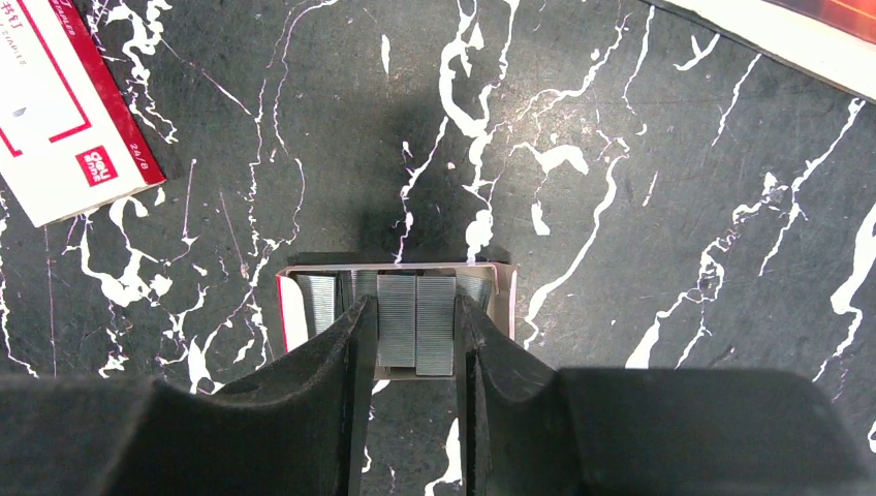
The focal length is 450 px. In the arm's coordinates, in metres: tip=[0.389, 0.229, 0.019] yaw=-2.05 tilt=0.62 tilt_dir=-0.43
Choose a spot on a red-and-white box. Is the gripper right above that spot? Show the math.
Red-and-white box: at (77, 160)
Where the gripper would land: (415, 305)
Gap right in the image: about -0.097 m
Gap up in the image: about 0.049 m
Image right, in the arm's axes = (cos(yaw), sin(yaw)) = (cos(-2.05), sin(-2.05)) = (-0.461, -0.887)
Image up, in the arm's axes = (-sin(yaw), cos(yaw)) = (0.887, -0.461)
Move = gap right * image right + gap up * image up = -0.097 * (-0.461, -0.887) + 0.049 * (0.887, -0.461) = (0.088, 0.063) m
Target = tip + move = (0.389, 0.229) + (0.088, 0.063) = (0.477, 0.292) m
Length of the move = sqrt(0.088^2 + 0.063^2) = 0.108 m
Lined up (within 0.02 m)? 0.108 >= 0.02, so no
